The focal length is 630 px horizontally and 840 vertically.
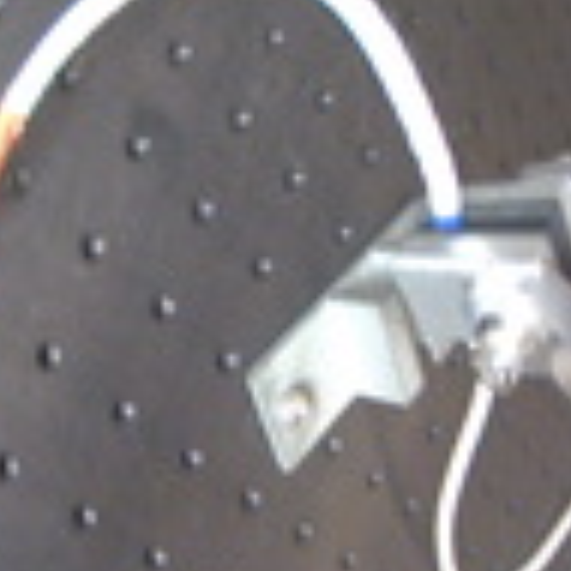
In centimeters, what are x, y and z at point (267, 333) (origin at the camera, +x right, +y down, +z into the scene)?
(-0.6, 1.1, 19.9)

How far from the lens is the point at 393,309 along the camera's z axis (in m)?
0.19

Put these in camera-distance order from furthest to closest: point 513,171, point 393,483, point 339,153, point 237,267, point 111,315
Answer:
point 513,171 → point 393,483 → point 339,153 → point 237,267 → point 111,315

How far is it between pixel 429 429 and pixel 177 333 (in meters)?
0.12

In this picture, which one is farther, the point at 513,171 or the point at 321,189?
the point at 513,171

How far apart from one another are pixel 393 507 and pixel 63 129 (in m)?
0.16

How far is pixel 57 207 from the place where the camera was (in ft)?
0.52

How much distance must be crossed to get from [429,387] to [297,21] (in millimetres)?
120

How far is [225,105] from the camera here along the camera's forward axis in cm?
18.7

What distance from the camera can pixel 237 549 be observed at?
0.637 ft

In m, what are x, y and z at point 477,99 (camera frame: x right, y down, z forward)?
(0.085, -0.061, 0.264)

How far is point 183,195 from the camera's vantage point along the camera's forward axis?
18.0 cm

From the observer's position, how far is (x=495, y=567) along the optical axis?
285 mm

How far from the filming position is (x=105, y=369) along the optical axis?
0.17m

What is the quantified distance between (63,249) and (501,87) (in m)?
0.21

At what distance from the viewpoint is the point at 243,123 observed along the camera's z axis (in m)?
0.19

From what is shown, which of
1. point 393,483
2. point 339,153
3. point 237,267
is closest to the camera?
point 237,267

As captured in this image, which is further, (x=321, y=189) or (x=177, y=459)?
(x=321, y=189)

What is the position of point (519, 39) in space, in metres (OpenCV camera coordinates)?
(0.115, -0.090, 0.286)

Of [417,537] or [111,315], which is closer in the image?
[111,315]

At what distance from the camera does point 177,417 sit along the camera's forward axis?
0.18 meters

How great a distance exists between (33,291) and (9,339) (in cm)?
1.1

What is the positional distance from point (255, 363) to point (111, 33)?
87 mm
